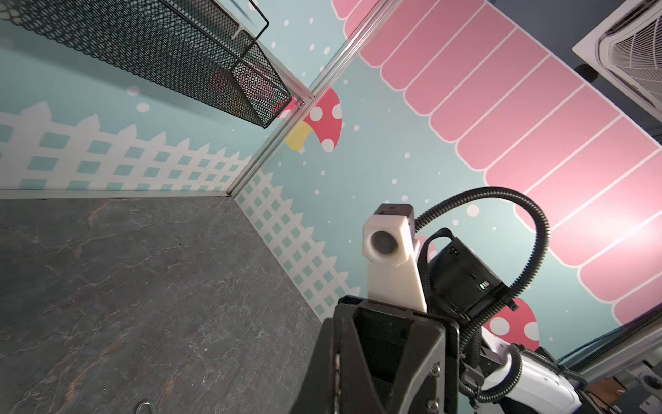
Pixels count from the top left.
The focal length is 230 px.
Prompt: Determine whether pixel <195, 267> is positioned farther from the camera than pixel <345, 151>.
Response: no

Prompt: Next, the distance between pixel <444, 350> and pixel <541, 167>. Answer in cm. Reply in plain English.
Response: Measured in 3D, the distance from pixel <444, 350> to pixel <541, 167> is 64.6 centimetres.

Prompt: Is the camera more than 100 centimetres away from pixel <593, 90>?
Response: no

Prompt: What is the depth value of pixel <354, 68>? Answer in cm. Reply in plain English.
Response: Along the camera's viewing axis, pixel <354, 68> is 73.9 centimetres out.

